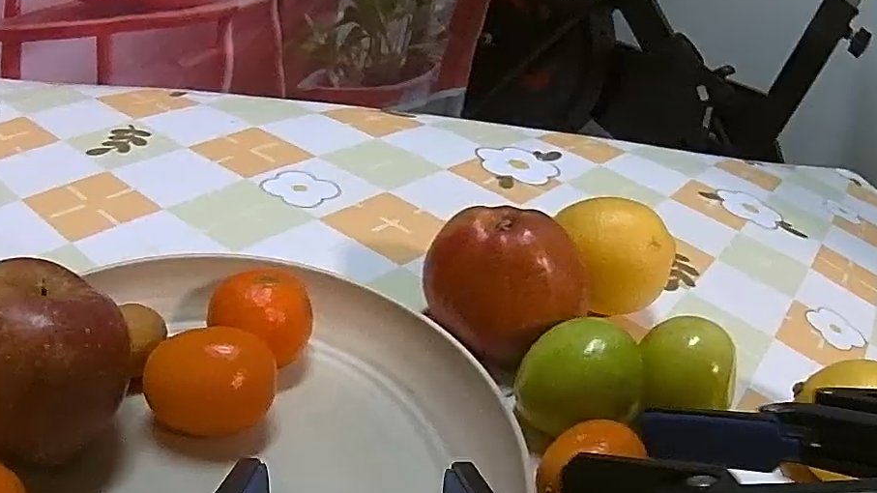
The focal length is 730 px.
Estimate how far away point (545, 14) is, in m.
1.308
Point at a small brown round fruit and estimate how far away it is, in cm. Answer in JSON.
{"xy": [154, 322], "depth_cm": 25.4}
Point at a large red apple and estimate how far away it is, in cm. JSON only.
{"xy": [36, 348], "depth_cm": 19.0}
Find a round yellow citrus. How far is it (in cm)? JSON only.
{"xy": [627, 248], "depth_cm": 30.2}
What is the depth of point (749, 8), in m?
1.260
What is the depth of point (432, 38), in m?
1.259
